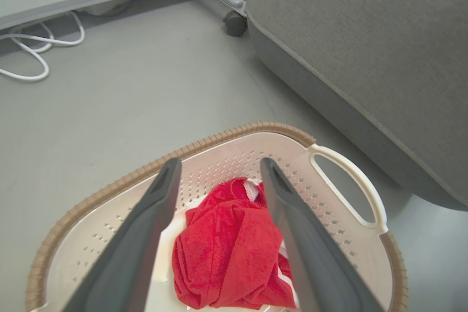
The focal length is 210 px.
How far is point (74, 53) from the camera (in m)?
0.452
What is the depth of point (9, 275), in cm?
25.3
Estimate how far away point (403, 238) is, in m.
0.391
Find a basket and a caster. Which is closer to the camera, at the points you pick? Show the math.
Basket: pixel (221, 158), depth ≈ 26.2 cm
Caster: pixel (235, 21), depth ≈ 53.8 cm
Comparison: 26.2 < 53.8
Answer: basket
